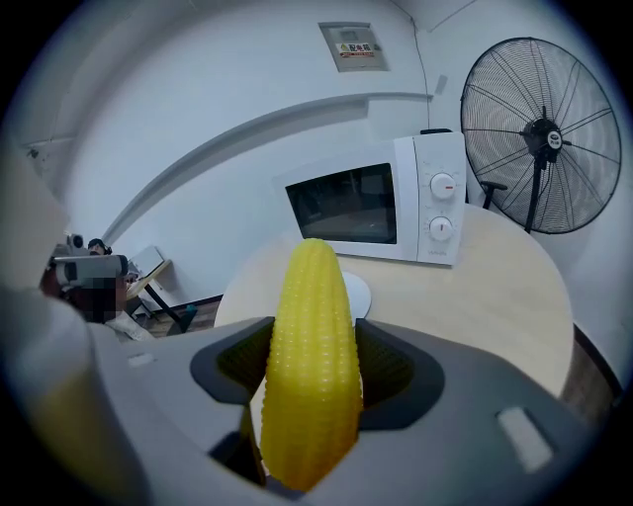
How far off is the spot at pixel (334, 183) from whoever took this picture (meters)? around 0.305 meters
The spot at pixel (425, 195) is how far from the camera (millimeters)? around 211 millimeters
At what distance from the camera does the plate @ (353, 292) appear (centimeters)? around 28.3 centimeters
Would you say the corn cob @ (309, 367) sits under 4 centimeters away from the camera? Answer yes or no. no
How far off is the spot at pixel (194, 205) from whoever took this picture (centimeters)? around 115.1 centimeters
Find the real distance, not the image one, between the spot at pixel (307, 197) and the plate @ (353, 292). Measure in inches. around 10.0 inches
